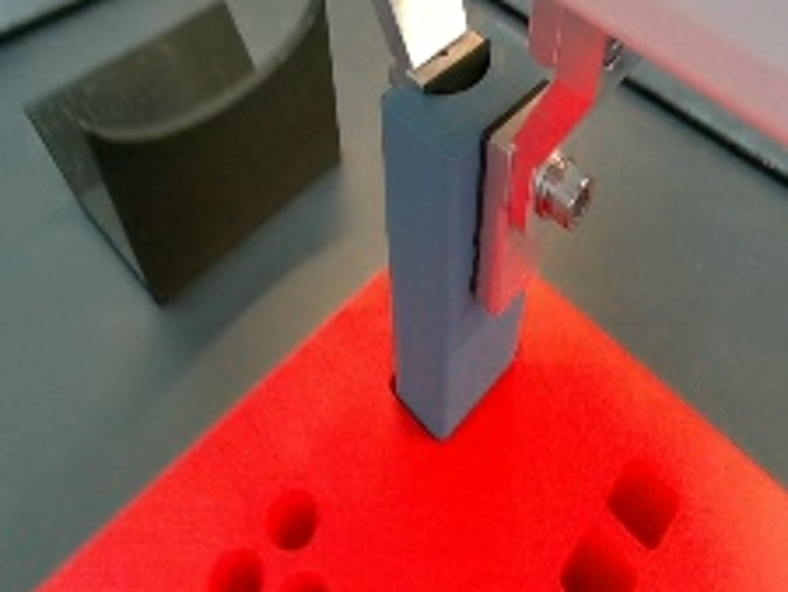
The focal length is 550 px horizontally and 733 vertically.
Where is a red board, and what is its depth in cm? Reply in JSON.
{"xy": [211, 467], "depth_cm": 17.0}
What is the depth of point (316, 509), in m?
0.166
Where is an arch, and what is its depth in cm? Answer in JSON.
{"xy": [155, 134], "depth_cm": 22.8}
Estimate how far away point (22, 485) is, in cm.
22.0
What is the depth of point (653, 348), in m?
0.260
